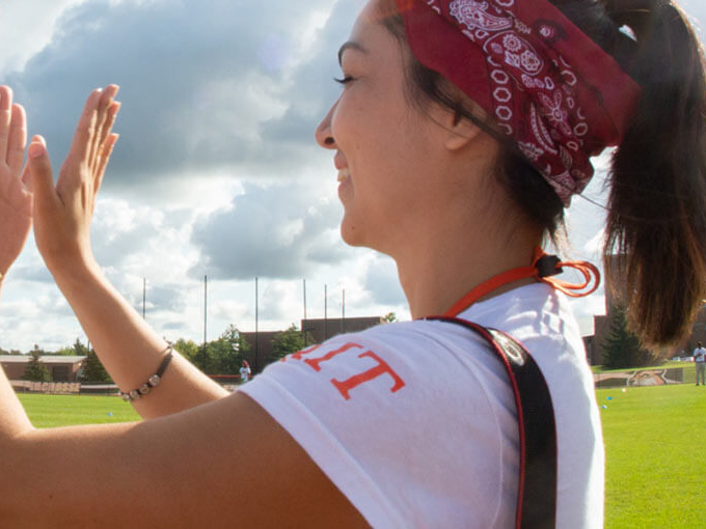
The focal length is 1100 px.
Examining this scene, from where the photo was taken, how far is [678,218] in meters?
2.08

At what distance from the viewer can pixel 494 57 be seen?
1.95 m

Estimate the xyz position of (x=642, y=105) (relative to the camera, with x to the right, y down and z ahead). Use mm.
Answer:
(464, -269, 2064)

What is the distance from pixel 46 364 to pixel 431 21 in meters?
71.0

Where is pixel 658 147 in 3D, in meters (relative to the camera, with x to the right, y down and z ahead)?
(0.49, -0.20, 2.06)

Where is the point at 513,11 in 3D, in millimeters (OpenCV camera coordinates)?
(253, -425, 1998)

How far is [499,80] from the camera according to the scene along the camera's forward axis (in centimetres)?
194

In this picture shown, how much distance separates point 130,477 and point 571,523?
2.05 ft

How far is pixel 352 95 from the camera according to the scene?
2048mm

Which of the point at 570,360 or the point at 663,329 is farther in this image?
the point at 663,329

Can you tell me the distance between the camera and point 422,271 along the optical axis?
2.07 meters

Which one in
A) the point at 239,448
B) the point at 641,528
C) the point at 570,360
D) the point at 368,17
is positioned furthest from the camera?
the point at 641,528

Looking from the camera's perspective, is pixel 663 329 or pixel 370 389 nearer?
pixel 370 389

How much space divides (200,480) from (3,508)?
27cm

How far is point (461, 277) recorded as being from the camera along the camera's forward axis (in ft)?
6.57

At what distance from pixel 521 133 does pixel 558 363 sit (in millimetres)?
413

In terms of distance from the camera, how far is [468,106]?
1969mm

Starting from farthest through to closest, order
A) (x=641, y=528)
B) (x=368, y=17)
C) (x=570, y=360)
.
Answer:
1. (x=641, y=528)
2. (x=368, y=17)
3. (x=570, y=360)

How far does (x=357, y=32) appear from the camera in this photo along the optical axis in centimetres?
211

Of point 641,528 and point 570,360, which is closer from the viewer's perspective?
point 570,360

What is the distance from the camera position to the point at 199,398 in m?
2.47

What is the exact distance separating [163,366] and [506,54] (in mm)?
1026

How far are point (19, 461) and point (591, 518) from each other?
84 cm
